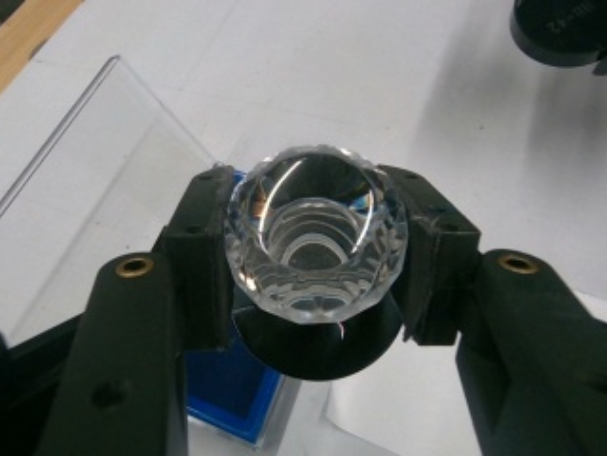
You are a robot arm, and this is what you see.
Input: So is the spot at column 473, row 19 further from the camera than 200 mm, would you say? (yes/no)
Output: yes
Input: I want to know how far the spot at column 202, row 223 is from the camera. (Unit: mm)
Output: 85 mm
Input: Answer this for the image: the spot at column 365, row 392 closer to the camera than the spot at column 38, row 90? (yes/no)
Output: yes
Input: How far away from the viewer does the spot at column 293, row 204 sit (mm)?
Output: 100 mm
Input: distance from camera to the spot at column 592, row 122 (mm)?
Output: 262 mm
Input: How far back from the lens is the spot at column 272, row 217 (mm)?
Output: 98 mm
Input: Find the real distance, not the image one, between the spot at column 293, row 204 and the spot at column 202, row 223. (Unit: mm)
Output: 25 mm
